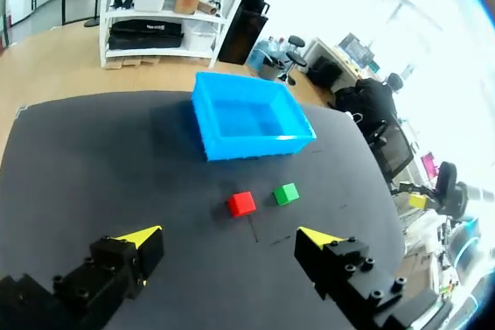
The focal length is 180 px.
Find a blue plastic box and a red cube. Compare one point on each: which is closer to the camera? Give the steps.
Blue plastic box: at (250, 116), depth ≈ 41.2 cm
Red cube: at (240, 202), depth ≈ 26.9 cm
Comparison: 26.9 < 41.2
Answer: red cube
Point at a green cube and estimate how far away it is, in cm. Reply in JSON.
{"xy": [285, 193], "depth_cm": 30.7}
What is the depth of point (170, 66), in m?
1.546
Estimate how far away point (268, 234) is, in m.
0.287
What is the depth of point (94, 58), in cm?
127.1
